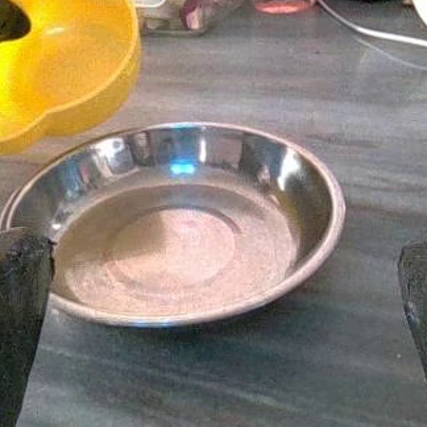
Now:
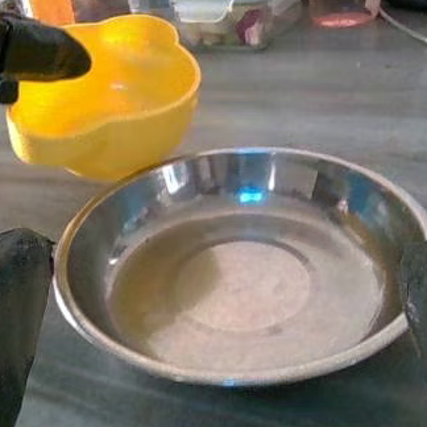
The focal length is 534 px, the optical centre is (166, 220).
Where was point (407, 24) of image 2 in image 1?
[342, 12]
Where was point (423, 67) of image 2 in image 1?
[350, 54]
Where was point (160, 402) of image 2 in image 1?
[70, 359]
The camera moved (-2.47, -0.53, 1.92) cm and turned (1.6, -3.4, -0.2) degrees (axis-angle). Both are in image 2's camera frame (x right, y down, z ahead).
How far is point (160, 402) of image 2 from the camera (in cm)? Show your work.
Match in image 1: (70, 359)
Lens distortion: small
Without the rotation = (70, 359) rotated by (-1.6, 3.4, 0.2) degrees = (101, 373)
Parallax in x = 101 - 160 = -59 px
Pixels from centre = 101 - 166 = -65 px
Depth = (focal length * move right - pixels from centre * move ahead) / parallax = (534 * (-2.47) - (-65) * 1.92) / (-59) = (-1318.98 - (-124.8)) / (-59) = -1194.18 / (-59) = 20.2 cm
